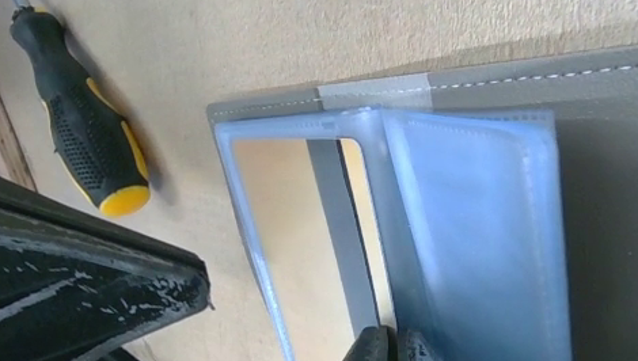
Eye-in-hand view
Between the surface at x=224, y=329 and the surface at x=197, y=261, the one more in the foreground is the surface at x=197, y=261.
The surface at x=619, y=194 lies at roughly 9.2 cm from the camera.
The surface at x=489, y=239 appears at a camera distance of 10.2 cm.
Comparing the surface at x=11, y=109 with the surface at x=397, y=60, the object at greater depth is the surface at x=11, y=109.
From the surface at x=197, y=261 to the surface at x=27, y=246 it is 4.5 cm.
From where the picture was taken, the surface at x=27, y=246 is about 15.0 cm away.
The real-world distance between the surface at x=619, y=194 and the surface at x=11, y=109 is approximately 43.8 cm.
